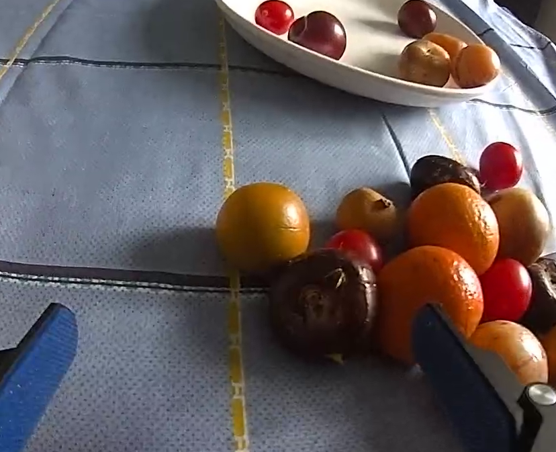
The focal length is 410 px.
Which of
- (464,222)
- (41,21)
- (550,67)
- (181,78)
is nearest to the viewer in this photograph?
(464,222)

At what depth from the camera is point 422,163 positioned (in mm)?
210

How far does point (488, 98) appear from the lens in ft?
1.106

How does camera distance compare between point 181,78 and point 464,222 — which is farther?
point 181,78

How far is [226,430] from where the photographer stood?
0.423 ft

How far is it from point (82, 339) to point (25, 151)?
11.4 centimetres

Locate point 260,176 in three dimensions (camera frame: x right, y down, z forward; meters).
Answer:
(-0.009, -0.025, 0.210)

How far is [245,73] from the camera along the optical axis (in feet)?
0.879

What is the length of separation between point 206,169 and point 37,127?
0.335 feet

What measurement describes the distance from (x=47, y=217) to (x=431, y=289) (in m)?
0.164

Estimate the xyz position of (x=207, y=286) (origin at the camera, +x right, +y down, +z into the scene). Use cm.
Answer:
(-2.8, 2.5, 16.5)

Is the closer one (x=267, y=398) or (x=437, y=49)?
(x=267, y=398)

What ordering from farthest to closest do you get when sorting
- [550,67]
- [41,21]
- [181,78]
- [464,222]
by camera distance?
1. [550,67]
2. [41,21]
3. [181,78]
4. [464,222]

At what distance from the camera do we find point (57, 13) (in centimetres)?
28.4

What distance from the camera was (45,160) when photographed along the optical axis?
0.187 meters

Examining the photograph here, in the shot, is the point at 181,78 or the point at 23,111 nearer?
the point at 23,111

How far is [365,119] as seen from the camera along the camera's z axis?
26.3 cm

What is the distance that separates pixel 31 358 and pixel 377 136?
229 mm

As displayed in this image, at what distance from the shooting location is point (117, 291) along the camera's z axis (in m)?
0.153

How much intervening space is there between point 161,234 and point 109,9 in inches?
9.69

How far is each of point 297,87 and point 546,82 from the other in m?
0.363

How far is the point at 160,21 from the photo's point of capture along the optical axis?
29.9cm

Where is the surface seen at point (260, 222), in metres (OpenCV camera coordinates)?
(-0.006, -0.001, 0.154)
